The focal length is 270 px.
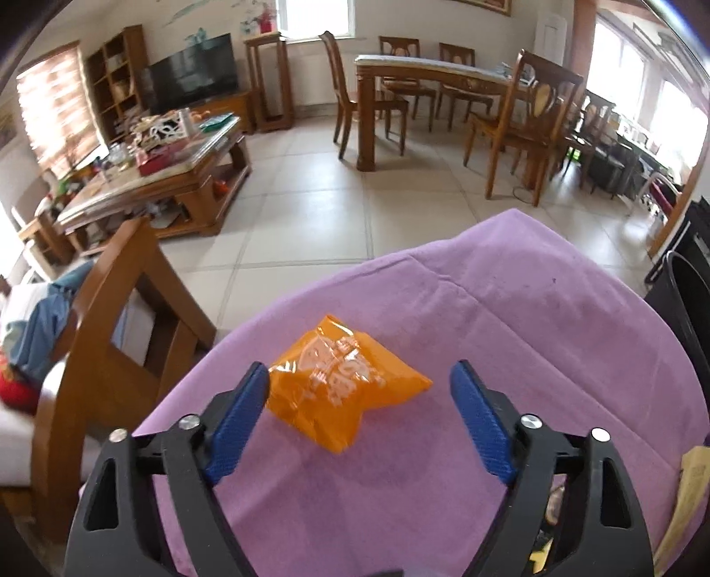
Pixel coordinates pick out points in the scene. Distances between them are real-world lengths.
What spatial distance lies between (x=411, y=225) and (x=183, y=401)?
134.2cm

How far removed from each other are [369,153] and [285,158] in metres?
0.710

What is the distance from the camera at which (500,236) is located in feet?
0.758

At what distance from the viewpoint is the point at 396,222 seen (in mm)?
1368

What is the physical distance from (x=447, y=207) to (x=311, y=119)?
2.024 m

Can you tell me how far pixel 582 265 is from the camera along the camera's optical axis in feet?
0.687

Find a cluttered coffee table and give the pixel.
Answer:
(155, 169)

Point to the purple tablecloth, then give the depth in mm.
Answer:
(533, 320), 179 mm

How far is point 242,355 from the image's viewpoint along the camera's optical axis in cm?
16.3

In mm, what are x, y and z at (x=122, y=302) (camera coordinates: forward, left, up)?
(508, 587, -10)

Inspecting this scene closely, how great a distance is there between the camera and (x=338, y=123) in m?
1.924

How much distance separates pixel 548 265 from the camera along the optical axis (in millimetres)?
208

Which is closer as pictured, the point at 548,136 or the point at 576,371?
the point at 576,371

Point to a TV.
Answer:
[191,73]

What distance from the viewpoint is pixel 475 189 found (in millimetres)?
1577

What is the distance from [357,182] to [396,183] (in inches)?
9.64

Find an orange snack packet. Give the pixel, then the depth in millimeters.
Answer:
(344, 386), 130 millimeters

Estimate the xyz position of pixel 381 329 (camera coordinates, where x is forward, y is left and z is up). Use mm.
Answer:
(175, -17, -20)

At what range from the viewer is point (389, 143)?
2.005 m

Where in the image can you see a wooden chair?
(111, 355)

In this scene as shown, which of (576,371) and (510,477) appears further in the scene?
(576,371)

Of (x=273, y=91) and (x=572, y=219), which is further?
(x=273, y=91)
